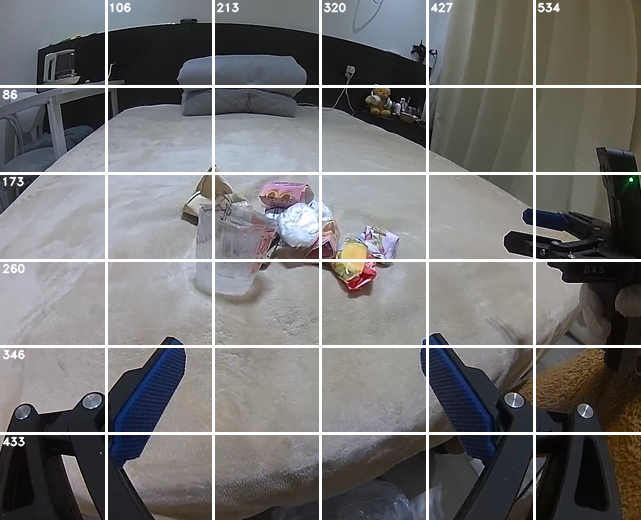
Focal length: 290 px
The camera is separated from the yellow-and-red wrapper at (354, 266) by 32.0 cm.
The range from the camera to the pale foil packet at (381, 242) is 36.7 cm.
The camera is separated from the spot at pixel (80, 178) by 44.7 cm.
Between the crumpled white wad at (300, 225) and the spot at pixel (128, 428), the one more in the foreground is the spot at pixel (128, 428).
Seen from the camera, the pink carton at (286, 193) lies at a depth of 36.5 cm.
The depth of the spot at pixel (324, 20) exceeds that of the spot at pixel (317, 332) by 131.0 cm.
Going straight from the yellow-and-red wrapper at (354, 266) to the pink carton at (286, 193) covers 13.0 cm.
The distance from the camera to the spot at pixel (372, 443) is 21.4 cm.
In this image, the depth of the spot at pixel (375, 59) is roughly 184.0 cm.
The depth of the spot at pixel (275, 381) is 22.4 cm.
